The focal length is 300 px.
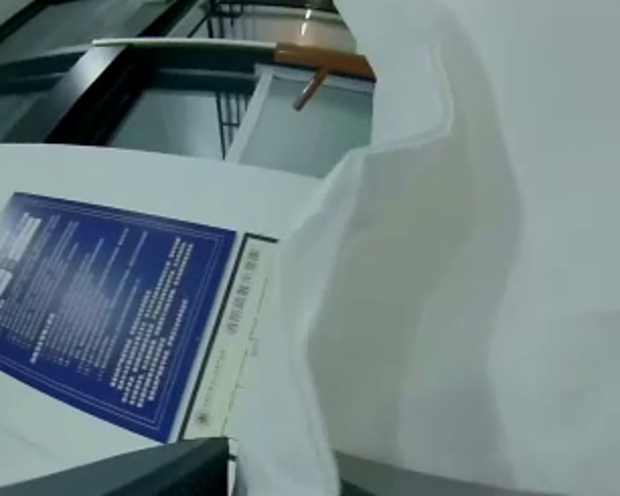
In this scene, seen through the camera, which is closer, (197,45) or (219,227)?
(219,227)

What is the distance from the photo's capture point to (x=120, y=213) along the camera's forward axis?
1.397 ft

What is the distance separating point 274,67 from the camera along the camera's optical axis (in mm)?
1280

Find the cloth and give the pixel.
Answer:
(568, 223)

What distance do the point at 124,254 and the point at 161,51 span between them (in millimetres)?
1298

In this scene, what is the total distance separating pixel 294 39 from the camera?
1.48m

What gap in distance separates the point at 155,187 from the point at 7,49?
9.332ft

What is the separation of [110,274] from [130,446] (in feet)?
0.79

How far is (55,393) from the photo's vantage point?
28.1 cm

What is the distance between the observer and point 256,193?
1.590ft

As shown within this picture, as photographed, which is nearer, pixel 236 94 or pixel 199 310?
pixel 199 310

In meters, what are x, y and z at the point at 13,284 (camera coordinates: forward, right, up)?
(0.337, -0.457, -0.044)

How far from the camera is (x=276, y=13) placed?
165.7 centimetres

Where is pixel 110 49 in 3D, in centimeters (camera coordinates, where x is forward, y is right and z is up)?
(113.9, -87.3, 97.9)

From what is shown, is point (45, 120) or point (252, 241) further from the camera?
point (45, 120)

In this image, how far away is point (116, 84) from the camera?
3.715 ft

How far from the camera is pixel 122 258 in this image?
1.276ft

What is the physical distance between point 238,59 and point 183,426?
1433mm
